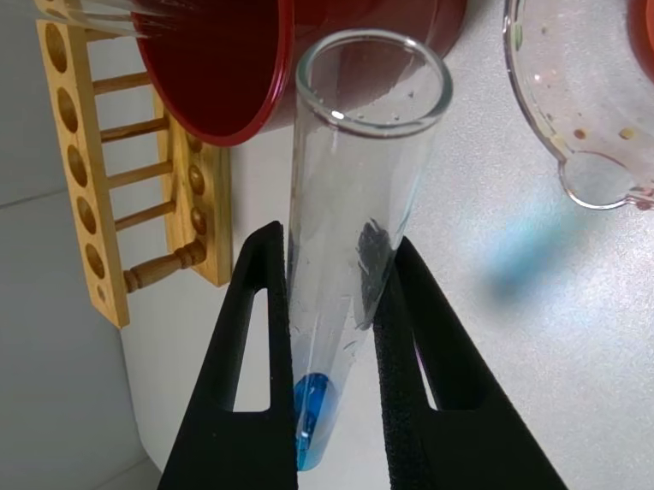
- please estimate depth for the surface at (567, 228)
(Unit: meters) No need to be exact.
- 0.20 m
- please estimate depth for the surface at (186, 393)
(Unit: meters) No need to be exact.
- 0.52 m
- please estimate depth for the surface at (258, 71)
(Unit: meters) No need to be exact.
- 0.20 m
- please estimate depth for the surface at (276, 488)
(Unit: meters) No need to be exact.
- 0.07 m
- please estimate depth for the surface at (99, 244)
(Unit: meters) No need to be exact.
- 0.30 m
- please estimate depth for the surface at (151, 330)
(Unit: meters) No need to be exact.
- 0.53 m
